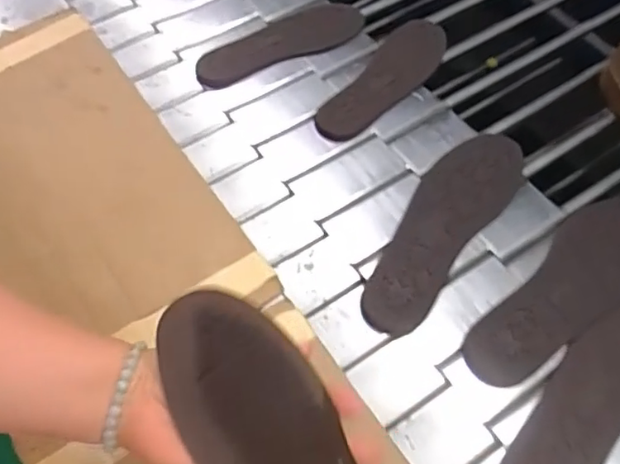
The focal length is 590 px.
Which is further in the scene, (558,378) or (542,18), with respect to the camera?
(542,18)

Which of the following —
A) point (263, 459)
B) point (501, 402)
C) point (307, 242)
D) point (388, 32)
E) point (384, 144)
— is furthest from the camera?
point (388, 32)

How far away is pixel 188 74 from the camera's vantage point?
0.738m

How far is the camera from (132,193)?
0.609 m

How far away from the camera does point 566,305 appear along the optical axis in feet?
1.843

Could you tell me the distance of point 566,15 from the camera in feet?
2.604

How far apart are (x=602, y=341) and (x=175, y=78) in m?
0.560

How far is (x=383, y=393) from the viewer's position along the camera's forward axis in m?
0.529

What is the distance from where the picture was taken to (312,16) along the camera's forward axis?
78.5cm

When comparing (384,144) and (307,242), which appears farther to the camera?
(384,144)

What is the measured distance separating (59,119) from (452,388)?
49.7 cm

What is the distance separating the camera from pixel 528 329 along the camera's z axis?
0.549 m

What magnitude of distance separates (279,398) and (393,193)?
13.08 inches

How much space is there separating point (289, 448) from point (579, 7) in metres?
0.734

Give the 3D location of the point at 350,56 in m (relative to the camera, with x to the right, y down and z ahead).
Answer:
(0.051, -0.224, 0.748)

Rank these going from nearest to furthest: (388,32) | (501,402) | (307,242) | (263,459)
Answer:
(263,459), (501,402), (307,242), (388,32)

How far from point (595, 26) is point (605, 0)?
0.065 m

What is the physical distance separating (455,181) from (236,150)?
24.8 centimetres

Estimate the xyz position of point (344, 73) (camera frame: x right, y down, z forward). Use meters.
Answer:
(0.043, -0.199, 0.734)

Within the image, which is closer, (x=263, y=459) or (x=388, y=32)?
(x=263, y=459)

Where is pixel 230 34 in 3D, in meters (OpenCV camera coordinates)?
(-0.105, -0.261, 0.774)

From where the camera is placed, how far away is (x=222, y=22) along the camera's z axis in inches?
31.54

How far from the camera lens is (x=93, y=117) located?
640 millimetres
